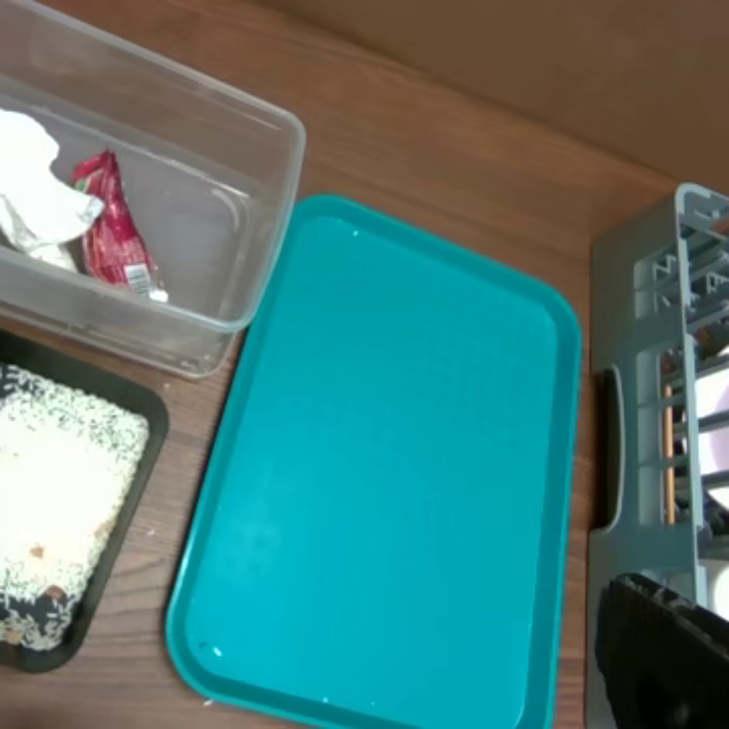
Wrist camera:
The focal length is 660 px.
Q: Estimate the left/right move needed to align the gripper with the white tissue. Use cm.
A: 17.2 centimetres left
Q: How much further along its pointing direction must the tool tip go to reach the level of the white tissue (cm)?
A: roughly 39.2 centimetres
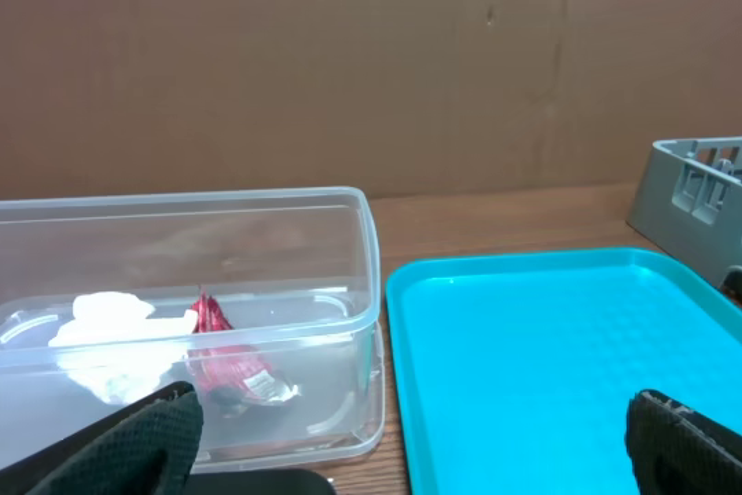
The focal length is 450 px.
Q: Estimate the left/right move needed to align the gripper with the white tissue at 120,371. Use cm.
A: 14.3 centimetres left
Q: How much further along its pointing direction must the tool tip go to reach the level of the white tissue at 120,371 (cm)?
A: roughly 9.5 centimetres
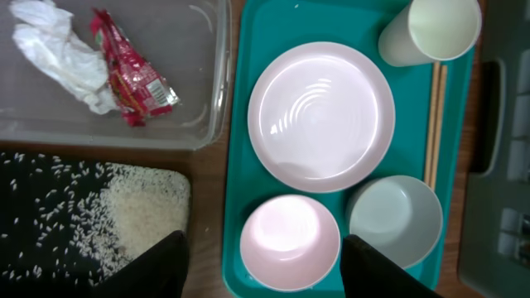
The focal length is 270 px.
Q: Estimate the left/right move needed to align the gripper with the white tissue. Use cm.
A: 22.1 centimetres left
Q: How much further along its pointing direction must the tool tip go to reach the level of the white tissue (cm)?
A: roughly 22.8 centimetres
